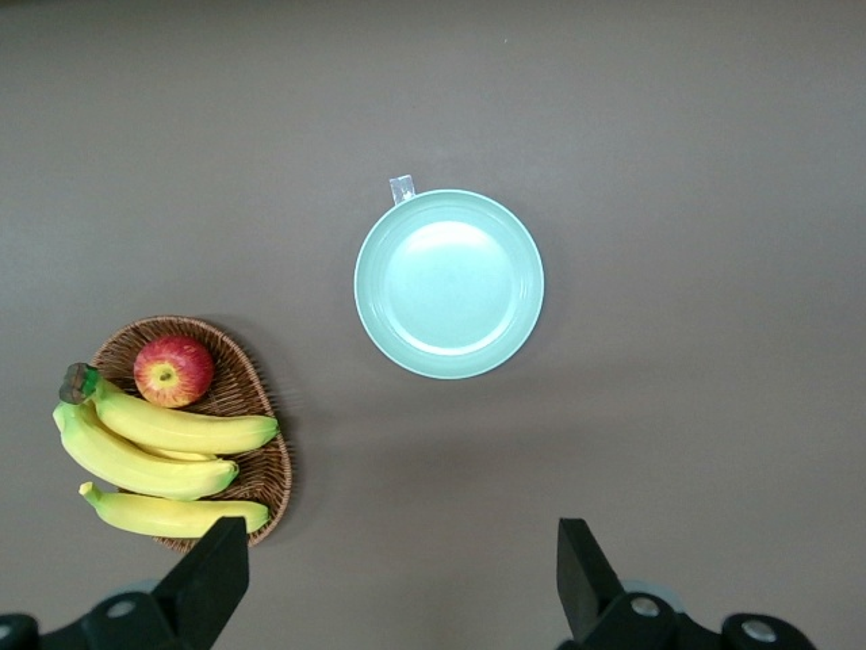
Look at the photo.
- How far is the pale mint-green plate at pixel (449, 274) beyond where the jaws currently end, along the gripper axis? (in centimeters)
= 40.9
- Could you tell me how far to the left or right the pale mint-green plate is from the fingers? (in centimeters) Count right as positive.
= +2.3
